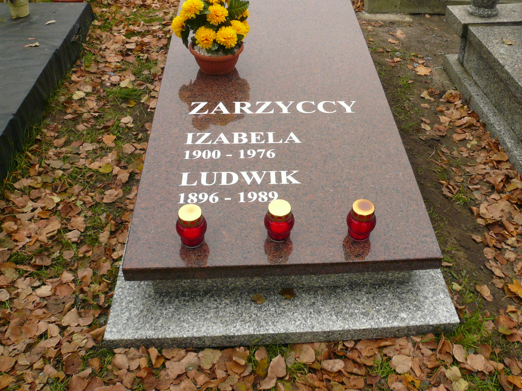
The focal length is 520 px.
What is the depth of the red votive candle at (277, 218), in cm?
150.0
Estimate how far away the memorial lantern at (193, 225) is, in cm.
148.2
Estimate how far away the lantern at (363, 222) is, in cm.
152.3
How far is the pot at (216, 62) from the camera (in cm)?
222.0
